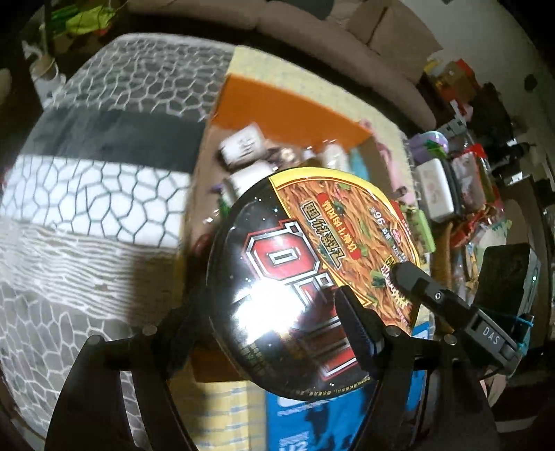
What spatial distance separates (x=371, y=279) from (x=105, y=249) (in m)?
0.261

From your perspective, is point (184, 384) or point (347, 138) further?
point (347, 138)

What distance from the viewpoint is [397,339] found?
6.7 cm

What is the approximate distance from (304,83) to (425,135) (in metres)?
0.434

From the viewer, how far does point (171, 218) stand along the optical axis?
22.8 centimetres

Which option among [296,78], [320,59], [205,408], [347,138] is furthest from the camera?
[320,59]

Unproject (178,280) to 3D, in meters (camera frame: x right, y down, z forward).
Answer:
(-0.104, 0.054, 0.215)

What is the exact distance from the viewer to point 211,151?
261mm

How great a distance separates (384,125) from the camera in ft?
1.674

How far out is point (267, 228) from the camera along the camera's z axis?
125 millimetres

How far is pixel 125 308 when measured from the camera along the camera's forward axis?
18.1cm

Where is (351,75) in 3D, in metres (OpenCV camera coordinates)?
(0.376, -0.742, 0.770)

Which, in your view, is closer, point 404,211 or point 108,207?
point 108,207

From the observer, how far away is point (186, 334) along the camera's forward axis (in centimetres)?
8.0

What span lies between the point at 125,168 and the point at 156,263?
0.128 meters

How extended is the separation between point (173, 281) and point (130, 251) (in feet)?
0.197

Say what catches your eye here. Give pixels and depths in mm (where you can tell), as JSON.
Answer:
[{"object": "instant noodle bowl", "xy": [305, 263], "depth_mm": 126}, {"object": "orange box", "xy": [287, 111], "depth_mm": 254}, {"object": "patterned grey-and-white cloth", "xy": [86, 194]}, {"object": "white packet", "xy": [242, 144], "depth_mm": 232}]

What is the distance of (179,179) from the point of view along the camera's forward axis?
24.2 centimetres
